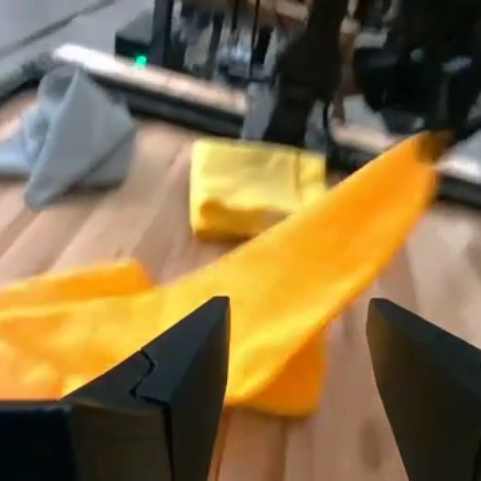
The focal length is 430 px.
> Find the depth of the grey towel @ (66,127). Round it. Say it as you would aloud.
forty-four centimetres
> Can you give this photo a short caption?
Colorful cloths on a wooden table
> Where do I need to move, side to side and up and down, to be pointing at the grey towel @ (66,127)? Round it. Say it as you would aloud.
twenty-two centimetres to the left, two centimetres up
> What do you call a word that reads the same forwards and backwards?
A word that reads the same both ways is called a palindrome.
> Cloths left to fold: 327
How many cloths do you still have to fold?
I still have 327 cloths to fold.
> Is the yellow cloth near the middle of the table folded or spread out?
Folded up
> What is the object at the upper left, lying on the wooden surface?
It's a crumpled grey cloth.
